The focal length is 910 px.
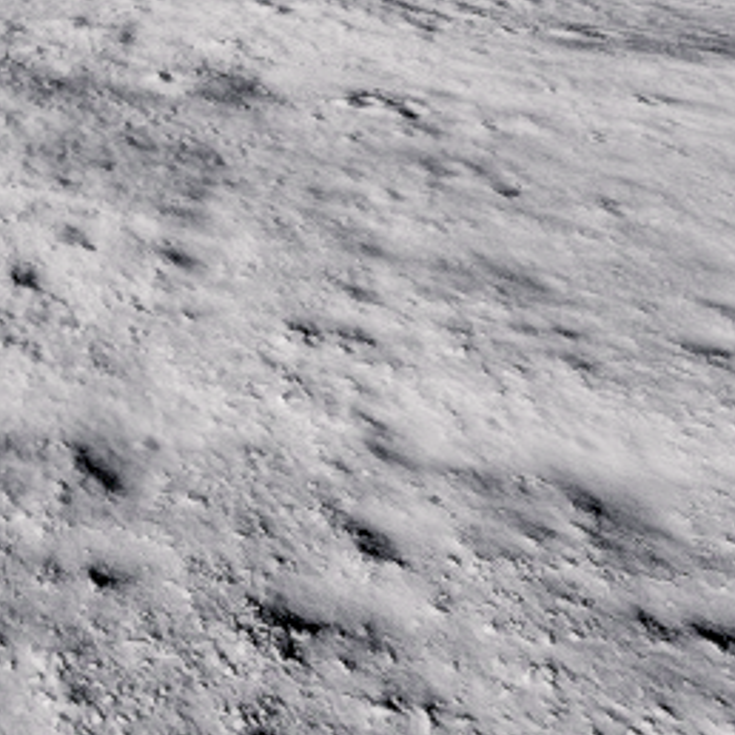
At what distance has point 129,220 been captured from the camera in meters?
12.5

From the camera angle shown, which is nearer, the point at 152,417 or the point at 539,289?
the point at 152,417

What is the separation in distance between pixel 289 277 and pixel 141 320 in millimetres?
2027

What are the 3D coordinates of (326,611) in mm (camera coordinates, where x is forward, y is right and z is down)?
(6781, -336, 1582)

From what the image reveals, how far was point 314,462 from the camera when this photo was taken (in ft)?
27.3

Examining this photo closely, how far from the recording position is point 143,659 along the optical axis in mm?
6206

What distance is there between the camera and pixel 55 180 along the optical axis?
1366cm

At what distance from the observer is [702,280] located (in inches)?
469

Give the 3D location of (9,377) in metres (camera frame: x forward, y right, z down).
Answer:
(9.01, -3.61, 0.12)

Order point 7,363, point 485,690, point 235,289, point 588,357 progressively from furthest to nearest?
point 235,289, point 588,357, point 7,363, point 485,690

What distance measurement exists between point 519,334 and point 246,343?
297cm

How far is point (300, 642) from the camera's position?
6.50m

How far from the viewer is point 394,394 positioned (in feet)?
30.6

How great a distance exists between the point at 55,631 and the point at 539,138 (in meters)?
12.8

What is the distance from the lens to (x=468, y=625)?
6.83m

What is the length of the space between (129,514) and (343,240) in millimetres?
5860

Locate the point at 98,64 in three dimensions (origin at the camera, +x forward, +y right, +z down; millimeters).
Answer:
(20116, -6348, -7122)

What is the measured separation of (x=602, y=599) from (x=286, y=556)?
7.19 feet

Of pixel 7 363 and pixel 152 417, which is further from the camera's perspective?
pixel 7 363

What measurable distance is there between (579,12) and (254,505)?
26667 millimetres

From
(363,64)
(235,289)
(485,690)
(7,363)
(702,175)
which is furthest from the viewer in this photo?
(363,64)

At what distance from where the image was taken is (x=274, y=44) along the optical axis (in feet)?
74.3

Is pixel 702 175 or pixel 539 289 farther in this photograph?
pixel 702 175
